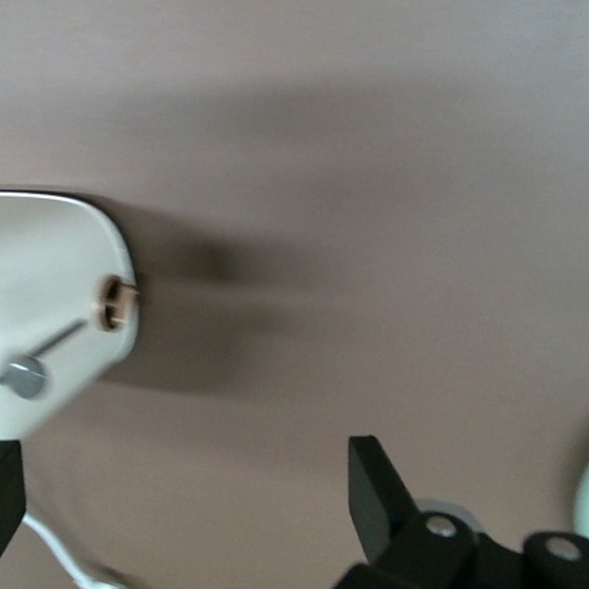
how much left or right till im lined up with the brownish round dial at pixel column 117, row 302
(A) right by 6.7 cm
(B) left by 6.7 cm
=> (B) left by 6.7 cm
Looking down the gripper's axis, how far ahead of the tips is the brownish round dial at pixel column 117, row 302?
(A) 22.8 cm
(B) 97.2 cm
(C) 60.0 cm
(D) 37.0 cm
=> (A) 22.8 cm
